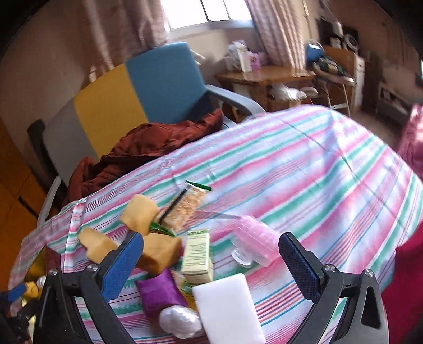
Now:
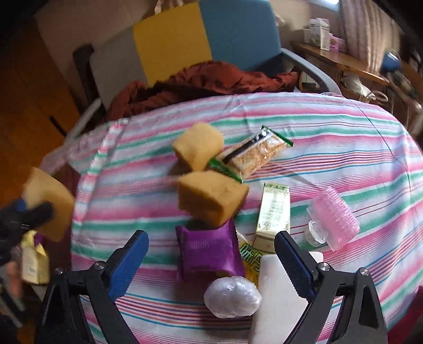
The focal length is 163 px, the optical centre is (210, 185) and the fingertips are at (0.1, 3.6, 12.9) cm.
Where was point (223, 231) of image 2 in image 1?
[163, 276]
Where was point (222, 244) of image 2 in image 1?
[164, 285]
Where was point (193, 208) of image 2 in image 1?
[142, 264]
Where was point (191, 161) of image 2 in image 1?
[135, 229]
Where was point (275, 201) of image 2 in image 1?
[196, 245]
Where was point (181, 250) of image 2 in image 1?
[141, 297]
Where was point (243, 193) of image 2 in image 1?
[175, 244]
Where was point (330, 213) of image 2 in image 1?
[250, 238]
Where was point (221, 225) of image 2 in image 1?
[161, 272]
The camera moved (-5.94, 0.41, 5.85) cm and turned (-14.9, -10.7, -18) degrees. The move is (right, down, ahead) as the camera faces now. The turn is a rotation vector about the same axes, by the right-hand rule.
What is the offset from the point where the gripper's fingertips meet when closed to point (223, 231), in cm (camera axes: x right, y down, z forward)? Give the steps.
Match in image 1: (163, 276)
Lens distortion: too large to triangulate
Estimated depth ≈ 14.1 cm
Right of the camera = (x - centre x) · depth / focal length = (223 - 210) · 14.1 / 163 = 1.1 cm
Down from the camera = (y - centre y) · depth / focal length = (231 - 185) · 14.1 / 163 = 4.0 cm
From the fingertips = (right, down, depth) - fingertips = (1.1, 4.0, 14.1) - (0.1, 3.6, 12.9) = (1.0, 0.4, 1.2) cm
Would the fingertips close on that exact spot? maybe
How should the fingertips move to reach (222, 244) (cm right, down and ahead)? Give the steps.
Match in image 1: (164, 285)
Lens distortion: too large to triangulate
Estimated depth ≈ 13.4 cm
Right of the camera ≈ 1.1 cm
Down from the camera ≈ 5.1 cm
From the fingertips = (right, down, depth) - fingertips = (1.1, 5.1, 13.4) - (0.1, 3.6, 12.9) = (1.0, 1.5, 0.5) cm
Would the fingertips close on that exact spot? maybe
